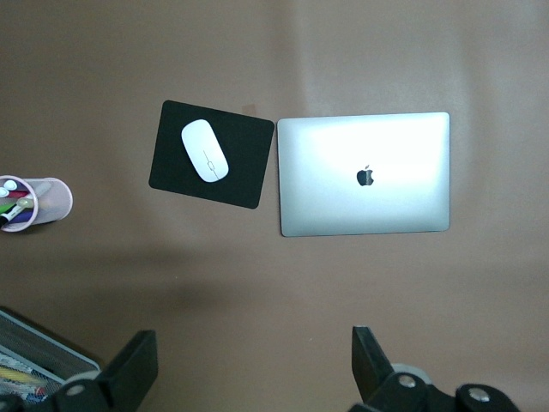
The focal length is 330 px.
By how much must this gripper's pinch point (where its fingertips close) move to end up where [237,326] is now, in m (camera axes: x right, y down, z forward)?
(-0.066, 0.160, 0.467)

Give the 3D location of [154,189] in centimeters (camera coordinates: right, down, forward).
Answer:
(-22.6, -3.8, 61.3)

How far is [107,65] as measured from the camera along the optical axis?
59.6 cm

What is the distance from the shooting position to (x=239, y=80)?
0.590 m

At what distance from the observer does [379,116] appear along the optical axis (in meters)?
0.583

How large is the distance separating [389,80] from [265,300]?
0.457m

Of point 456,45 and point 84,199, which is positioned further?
point 84,199

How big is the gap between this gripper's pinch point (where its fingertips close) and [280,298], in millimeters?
471

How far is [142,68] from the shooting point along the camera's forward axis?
0.594 m

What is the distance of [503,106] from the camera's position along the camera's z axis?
579 millimetres

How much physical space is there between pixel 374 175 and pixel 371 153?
0.130 feet

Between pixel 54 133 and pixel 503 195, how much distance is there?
0.828 metres

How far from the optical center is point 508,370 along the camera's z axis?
620 mm

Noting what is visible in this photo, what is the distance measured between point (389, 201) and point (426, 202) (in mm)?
66

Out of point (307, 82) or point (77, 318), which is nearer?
point (307, 82)

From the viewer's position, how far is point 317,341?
628 mm

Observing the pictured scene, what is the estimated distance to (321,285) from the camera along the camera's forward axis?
61.8cm

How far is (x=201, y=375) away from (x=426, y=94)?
26.35 inches

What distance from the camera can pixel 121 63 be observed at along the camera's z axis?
1.950 ft

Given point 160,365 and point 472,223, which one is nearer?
point 472,223

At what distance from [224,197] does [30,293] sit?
0.425 metres

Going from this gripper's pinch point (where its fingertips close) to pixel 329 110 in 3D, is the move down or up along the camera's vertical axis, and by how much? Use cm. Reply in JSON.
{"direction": "up", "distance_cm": 23.9}

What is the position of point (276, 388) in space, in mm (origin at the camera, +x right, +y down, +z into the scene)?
(-1, 345, 639)

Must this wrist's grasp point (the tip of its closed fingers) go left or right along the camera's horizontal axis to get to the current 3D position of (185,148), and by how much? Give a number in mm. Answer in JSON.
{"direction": "left", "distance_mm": 150}

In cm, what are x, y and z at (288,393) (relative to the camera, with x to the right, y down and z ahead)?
(2.2, 35.6, 63.9)
